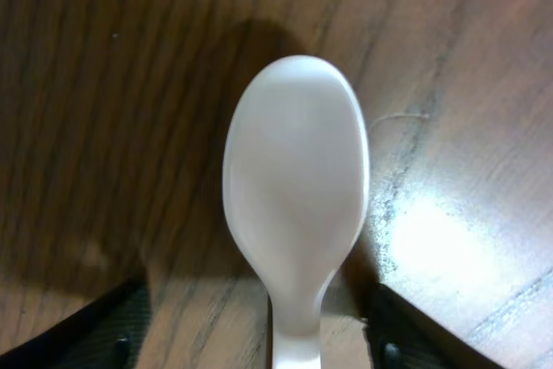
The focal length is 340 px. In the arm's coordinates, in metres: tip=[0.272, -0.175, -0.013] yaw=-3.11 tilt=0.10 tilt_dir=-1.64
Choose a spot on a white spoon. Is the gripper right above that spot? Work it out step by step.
White spoon: pixel (295, 157)
Where the gripper would land: (254, 302)
Error right in the image ≈ 0.009 m
Error up in the image ≈ 0.046 m
Image right, in the arm's axes = (cos(yaw), sin(yaw)) = (cos(-3.11), sin(-3.11)) = (-1.000, -0.032)
Image up, in the arm's axes = (-sin(yaw), cos(yaw)) = (0.032, -1.000)
Move = error right × image right + error up × image up = 0.009 × (-1.000, -0.032) + 0.046 × (0.032, -1.000) = (-0.008, -0.046) m
Goal = tip + move = (0.272, -0.175) + (-0.008, -0.046) = (0.264, -0.221) m
Distance to move = √((-0.008)² + (-0.046)²) = 0.047 m
Lined up (within 0.02 m)? 0.047 ≥ 0.02, so no
